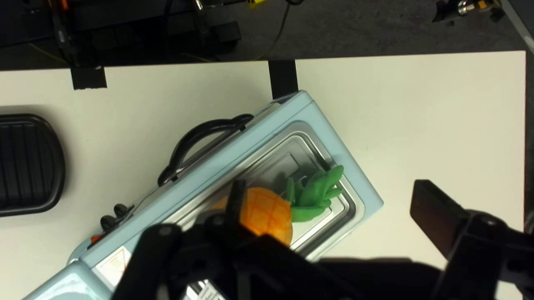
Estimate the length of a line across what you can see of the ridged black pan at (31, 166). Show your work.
Physical size ≈ 15.3 cm
Edges: (32, 114), (32, 213)
Size in the image = 213 − 114 = 99 px
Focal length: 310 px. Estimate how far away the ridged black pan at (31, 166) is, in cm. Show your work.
Depth = focal length × physical size / size in the image = 310 × 15.3 / 99 = 47.9 cm
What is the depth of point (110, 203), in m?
0.52
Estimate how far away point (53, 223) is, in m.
0.50
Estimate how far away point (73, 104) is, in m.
0.49
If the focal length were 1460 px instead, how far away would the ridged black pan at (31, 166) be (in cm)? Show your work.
Depth = focal length × physical size / size in the image = 1460 × 15.3 / 99 = 225.6 cm
